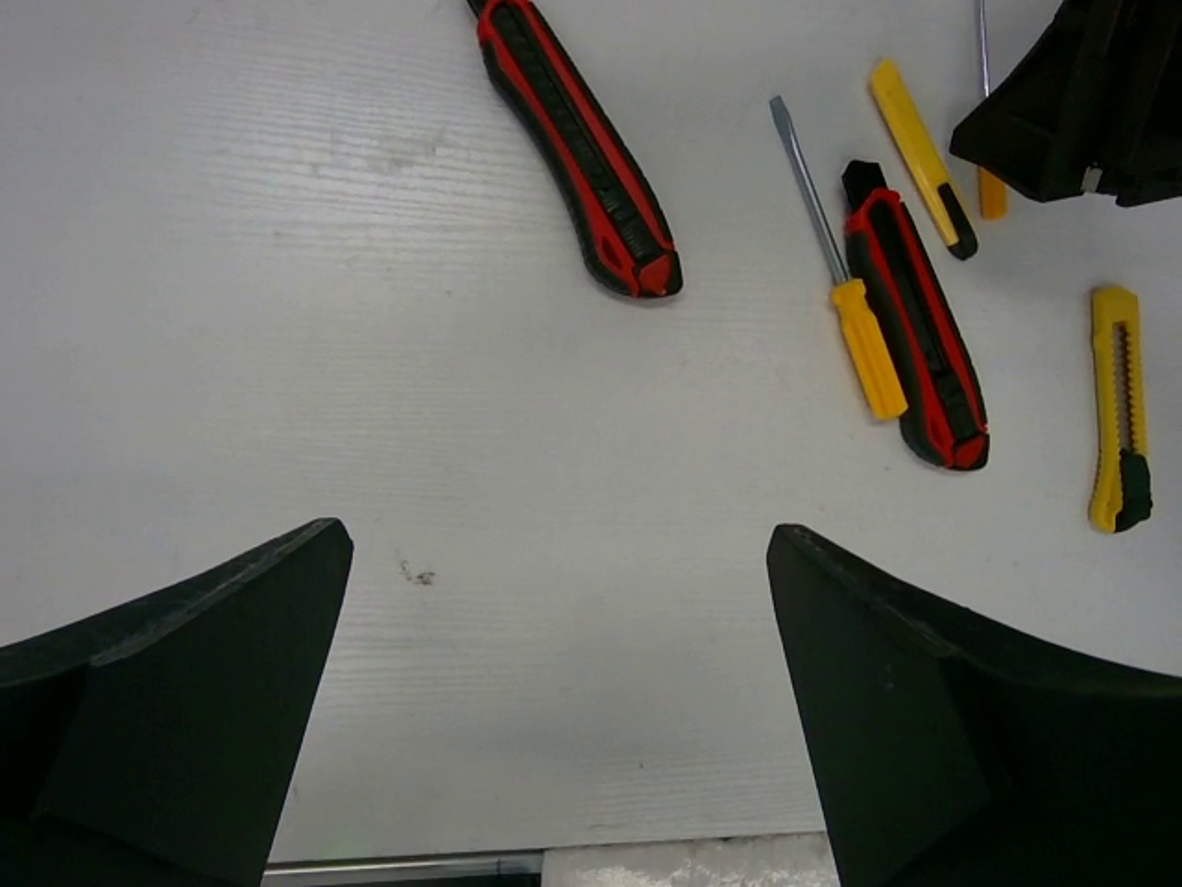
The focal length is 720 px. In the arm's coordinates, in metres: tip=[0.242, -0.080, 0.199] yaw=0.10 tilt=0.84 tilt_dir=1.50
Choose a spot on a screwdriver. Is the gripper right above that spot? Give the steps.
Screwdriver: at (863, 333)
Going straight down, the gripper lands at: (500, 467)
Gap right in the picture ≈ 0.169 m
Gap up in the picture ≈ 0.063 m
Picture right, in the arm's axes = (cos(yaw), sin(yaw)) = (cos(0.10), sin(0.10)) = (0.995, 0.100)
Picture up, in the arm's axes = (-sin(yaw), cos(yaw)) = (-0.100, 0.995)
Move = gap right × picture right + gap up × picture up = 0.169 × (0.995, 0.100) + 0.063 × (-0.100, 0.995) = (0.162, 0.080) m
New position = tip + move = (0.242, -0.080) + (0.162, 0.080) = (0.404, 0.000) m
Distance to move = √(0.162² + 0.080²) = 0.181 m
Lined up (within 0.02 m)? 0.181 ≥ 0.02, so no
